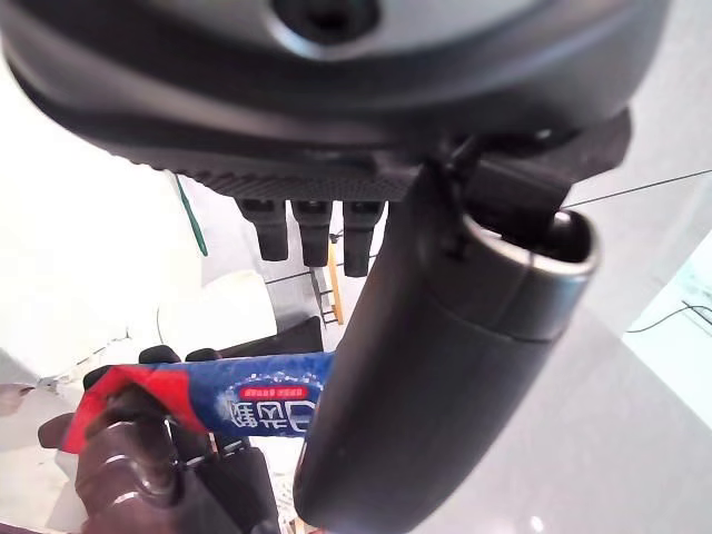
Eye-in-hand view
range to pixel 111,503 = 10.7 centimeters.
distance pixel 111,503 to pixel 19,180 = 21.4 centimeters.
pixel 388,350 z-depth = 6.5 centimeters.
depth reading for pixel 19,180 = 21.0 centimeters.
